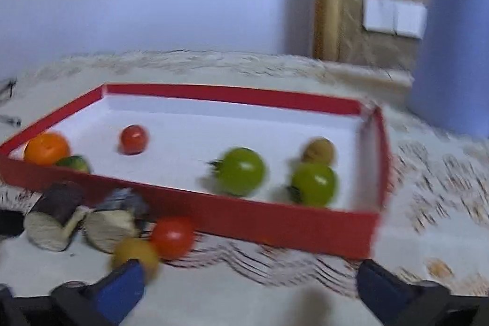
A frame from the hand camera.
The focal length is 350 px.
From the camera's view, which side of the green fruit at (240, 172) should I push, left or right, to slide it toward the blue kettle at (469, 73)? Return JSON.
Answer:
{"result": "left"}
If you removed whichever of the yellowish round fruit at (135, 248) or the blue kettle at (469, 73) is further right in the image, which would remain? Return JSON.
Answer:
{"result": "the yellowish round fruit"}
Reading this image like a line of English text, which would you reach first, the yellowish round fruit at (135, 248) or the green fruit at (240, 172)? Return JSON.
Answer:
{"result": "the yellowish round fruit"}
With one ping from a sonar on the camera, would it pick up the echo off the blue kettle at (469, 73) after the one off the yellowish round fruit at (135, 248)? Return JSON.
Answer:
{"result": "yes"}
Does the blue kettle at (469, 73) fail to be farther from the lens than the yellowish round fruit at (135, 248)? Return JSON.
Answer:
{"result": "no"}
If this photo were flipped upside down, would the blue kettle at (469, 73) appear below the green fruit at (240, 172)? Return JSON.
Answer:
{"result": "yes"}
